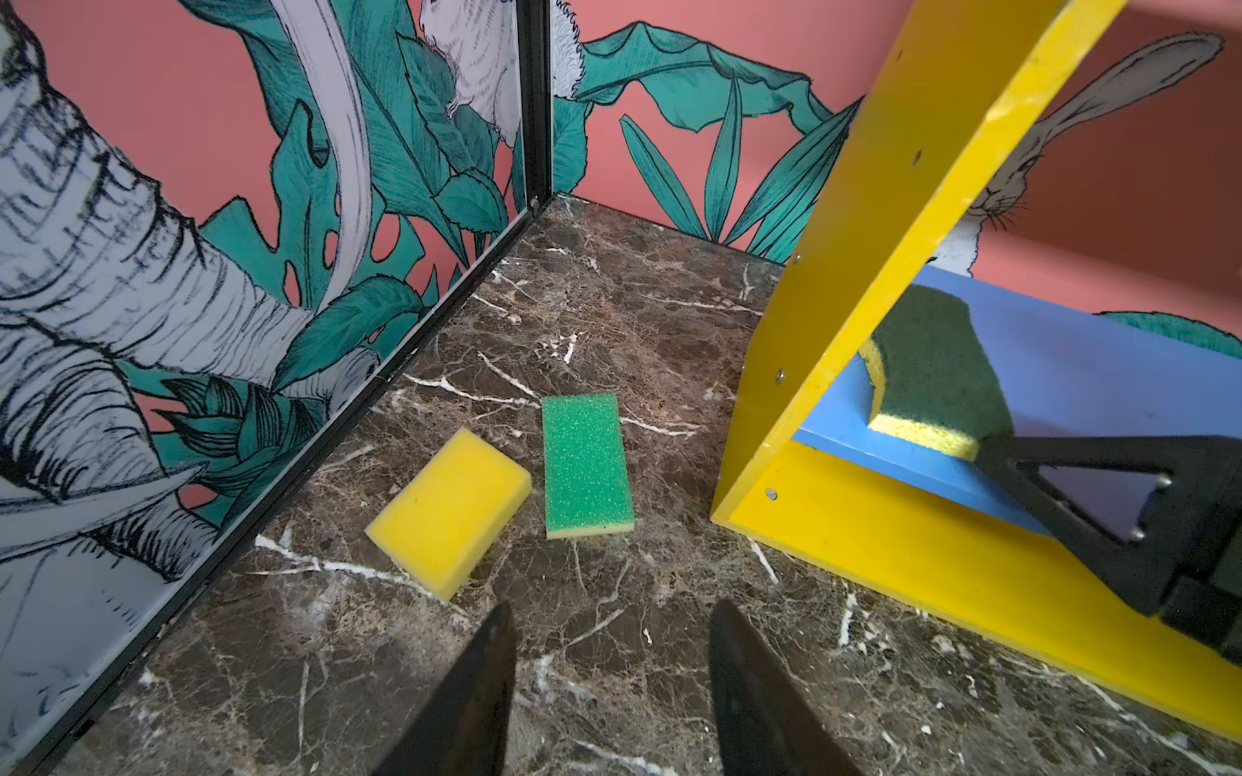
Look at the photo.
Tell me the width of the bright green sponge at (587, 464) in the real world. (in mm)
Just about 68 mm.
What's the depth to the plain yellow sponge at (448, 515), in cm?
Around 31.5 cm.
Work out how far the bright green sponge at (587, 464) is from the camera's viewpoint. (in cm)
Close to 36.0 cm.
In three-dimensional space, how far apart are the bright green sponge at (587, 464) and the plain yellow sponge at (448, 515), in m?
It's about 0.111 m.
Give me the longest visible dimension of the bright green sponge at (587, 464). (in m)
I make the bright green sponge at (587, 464) about 0.116 m.
